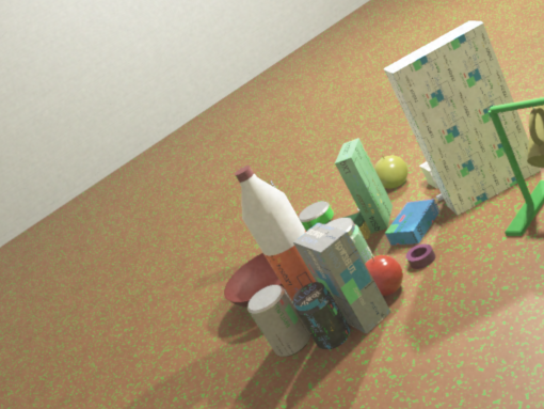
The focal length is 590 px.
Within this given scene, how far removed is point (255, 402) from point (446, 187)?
21.26 inches

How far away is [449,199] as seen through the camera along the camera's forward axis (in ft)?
3.84

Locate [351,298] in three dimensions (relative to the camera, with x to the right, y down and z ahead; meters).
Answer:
(0.131, 0.154, 0.977)

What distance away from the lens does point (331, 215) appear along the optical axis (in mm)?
1452

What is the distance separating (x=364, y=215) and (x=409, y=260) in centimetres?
20.7

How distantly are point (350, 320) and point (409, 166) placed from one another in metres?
0.59

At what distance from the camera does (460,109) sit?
3.626 feet

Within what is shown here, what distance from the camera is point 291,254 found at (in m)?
1.06

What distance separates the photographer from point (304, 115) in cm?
245.0

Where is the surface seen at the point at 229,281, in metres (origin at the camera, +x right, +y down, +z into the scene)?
(-0.093, 0.170, 1.317)

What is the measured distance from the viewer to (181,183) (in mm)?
2509

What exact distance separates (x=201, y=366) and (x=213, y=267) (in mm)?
421

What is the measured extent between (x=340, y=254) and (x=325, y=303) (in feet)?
0.29

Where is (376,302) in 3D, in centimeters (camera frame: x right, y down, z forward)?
(17.5, 16.5, 100.0)

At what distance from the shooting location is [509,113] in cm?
111.8

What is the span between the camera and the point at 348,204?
4.867 feet

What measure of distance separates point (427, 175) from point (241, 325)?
0.53m

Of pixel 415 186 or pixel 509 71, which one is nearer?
pixel 415 186

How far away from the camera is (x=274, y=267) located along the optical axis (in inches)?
42.86
